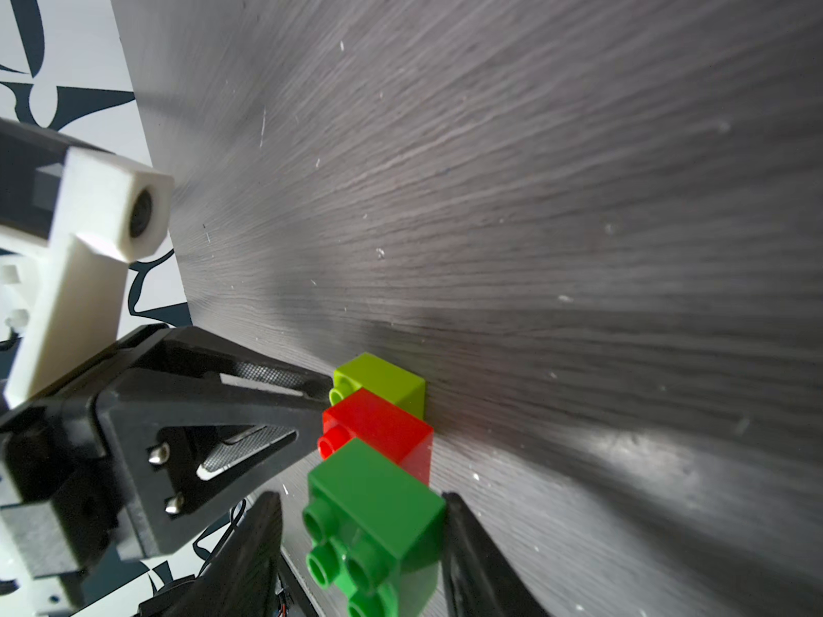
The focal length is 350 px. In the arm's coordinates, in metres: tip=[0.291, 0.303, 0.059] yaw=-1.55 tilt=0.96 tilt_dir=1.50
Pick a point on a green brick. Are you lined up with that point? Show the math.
Green brick: at (372, 507)
Spot straight below the gripper: (368, 508)
Offset right in the image ≈ 0.008 m
Offset up in the image ≈ 0.012 m
Image right, in the arm's axes = (cos(yaw), sin(yaw)) = (cos(-1.55), sin(-1.55)) = (0.021, -1.000)
Image up, in the arm's axes = (-sin(yaw), cos(yaw)) = (1.000, 0.021)
Move = offset right × image right + offset up × image up = 0.008 × (0.021, -1.000) + 0.012 × (1.000, 0.021) = (0.012, -0.008) m
New position = tip + move = (0.291, 0.303) + (0.012, -0.008) = (0.303, 0.295) m
Length of the move = √(0.012² + (-0.008)²) = 0.014 m
Lined up (within 0.02 m)? 0.014 < 0.02, so yes
